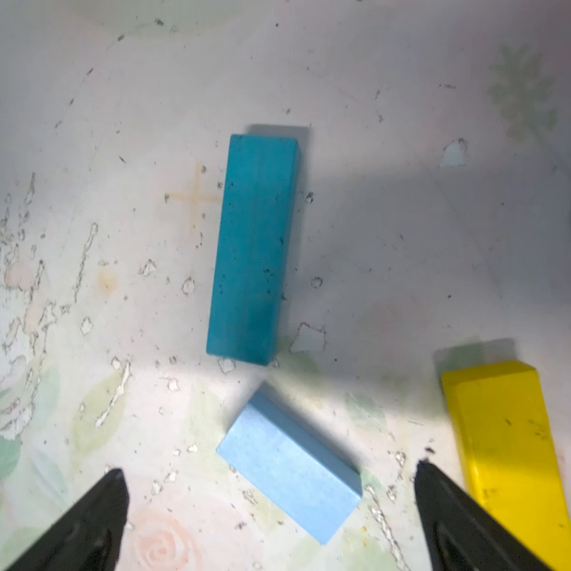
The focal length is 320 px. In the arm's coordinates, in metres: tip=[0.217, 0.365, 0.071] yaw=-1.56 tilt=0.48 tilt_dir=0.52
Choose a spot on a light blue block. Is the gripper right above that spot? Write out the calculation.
Light blue block: pixel (288, 469)
Going straight down, the gripper lands at: (300, 401)
Offset right in the picture ~ -0.003 m
Offset up in the picture ~ -0.025 m
Picture right, in the arm's axes = (cos(yaw), sin(yaw)) = (cos(-1.56), sin(-1.56)) = (0.011, -1.000)
Picture up, in the arm's axes = (-sin(yaw), cos(yaw)) = (1.000, 0.011)
Move = offset right * picture right + offset up * picture up = -0.003 * (0.011, -1.000) + (-0.025) * (1.000, 0.011) = (-0.025, 0.003) m
Target = tip + move = (0.217, 0.365) + (-0.025, 0.003) = (0.192, 0.368) m
Length of the move = sqrt((-0.025)**2 + 0.003**2) = 0.025 m
Lined up (within 0.02 m)? 0.025 >= 0.02, so no
